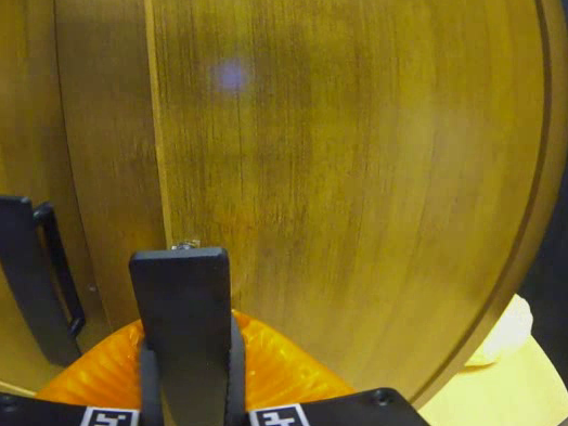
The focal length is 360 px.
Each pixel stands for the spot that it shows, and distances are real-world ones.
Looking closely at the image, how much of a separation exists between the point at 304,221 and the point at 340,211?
19 mm

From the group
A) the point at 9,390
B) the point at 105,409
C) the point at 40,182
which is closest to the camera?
the point at 105,409

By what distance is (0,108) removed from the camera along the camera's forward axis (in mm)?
122

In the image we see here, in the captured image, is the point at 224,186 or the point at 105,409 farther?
the point at 224,186

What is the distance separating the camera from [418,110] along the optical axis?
149 mm

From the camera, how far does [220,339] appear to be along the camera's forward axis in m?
0.109

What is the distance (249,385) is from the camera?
9.0cm

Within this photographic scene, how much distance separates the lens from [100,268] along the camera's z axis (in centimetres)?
14.1

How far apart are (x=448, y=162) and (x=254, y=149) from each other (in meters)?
0.103

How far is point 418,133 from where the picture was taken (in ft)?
0.513

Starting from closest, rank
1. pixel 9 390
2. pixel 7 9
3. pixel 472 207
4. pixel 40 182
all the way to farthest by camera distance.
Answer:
pixel 7 9 → pixel 40 182 → pixel 472 207 → pixel 9 390

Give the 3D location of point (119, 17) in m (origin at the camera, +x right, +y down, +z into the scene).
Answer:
(-0.056, -0.080, 0.096)

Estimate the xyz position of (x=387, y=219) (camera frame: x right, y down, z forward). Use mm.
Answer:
(54, 5, 177)

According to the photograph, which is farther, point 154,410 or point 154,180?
point 154,180

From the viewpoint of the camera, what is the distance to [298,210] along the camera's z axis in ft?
0.544

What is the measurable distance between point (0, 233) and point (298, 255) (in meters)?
0.153

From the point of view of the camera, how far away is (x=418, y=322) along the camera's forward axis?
223 millimetres

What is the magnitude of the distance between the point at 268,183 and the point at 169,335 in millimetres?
86

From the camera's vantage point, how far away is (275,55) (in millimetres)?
128

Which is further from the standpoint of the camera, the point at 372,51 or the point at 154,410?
the point at 372,51

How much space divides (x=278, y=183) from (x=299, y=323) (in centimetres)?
10.6

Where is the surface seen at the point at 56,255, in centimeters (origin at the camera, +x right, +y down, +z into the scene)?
(-12.5, 3.2, 16.5)

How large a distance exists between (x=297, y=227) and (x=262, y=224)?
17mm
